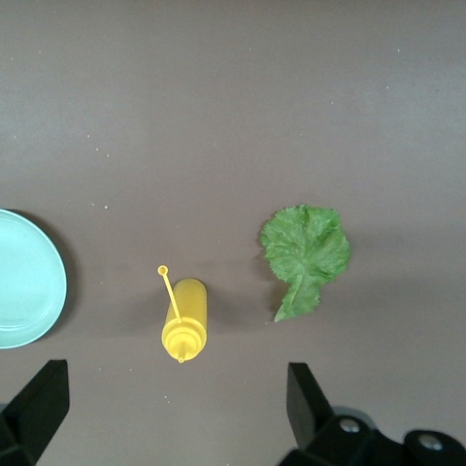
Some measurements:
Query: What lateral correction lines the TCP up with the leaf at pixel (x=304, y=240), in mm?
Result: 146 to the right
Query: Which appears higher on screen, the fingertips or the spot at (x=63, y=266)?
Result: the spot at (x=63, y=266)
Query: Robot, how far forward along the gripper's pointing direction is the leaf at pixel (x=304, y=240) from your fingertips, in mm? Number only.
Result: 345
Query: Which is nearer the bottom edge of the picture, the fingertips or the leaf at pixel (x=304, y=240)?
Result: the fingertips
